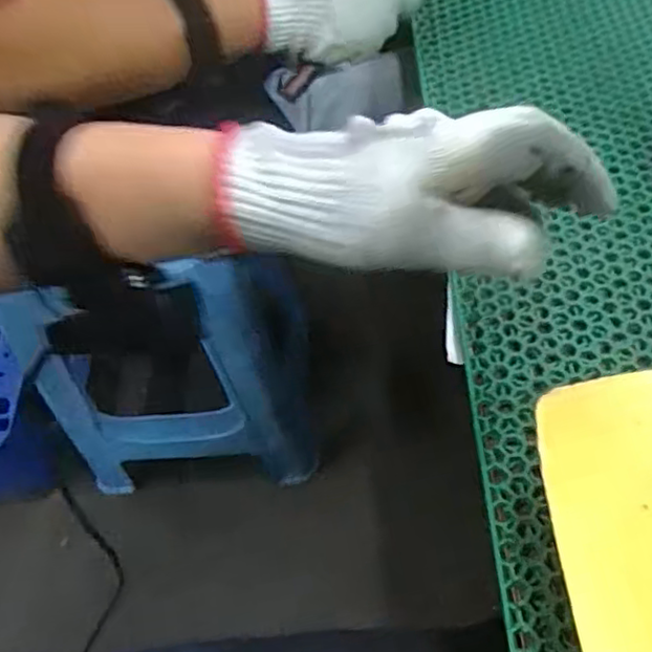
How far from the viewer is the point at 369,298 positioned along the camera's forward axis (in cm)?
111.1

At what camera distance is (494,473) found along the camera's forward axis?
0.336 metres

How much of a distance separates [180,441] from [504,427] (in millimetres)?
715

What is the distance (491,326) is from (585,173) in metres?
0.133

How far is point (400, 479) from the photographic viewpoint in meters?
1.098

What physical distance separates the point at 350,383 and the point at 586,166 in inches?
34.50

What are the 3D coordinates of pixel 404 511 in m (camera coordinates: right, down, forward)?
(0.135, 0.313, 1.081)

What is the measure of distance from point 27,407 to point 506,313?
0.879 meters

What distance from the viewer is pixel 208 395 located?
3.462 feet

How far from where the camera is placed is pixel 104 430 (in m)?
0.970

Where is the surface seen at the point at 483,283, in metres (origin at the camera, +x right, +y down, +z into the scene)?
(0.101, -0.024, 0.413)

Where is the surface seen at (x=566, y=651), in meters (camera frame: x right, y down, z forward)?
(0.107, 0.146, 0.271)

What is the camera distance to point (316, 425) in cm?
113.8

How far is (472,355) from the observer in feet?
1.279

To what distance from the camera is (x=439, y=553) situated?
41.12 inches

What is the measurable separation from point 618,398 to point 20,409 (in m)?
0.980

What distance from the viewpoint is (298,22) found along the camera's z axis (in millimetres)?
535
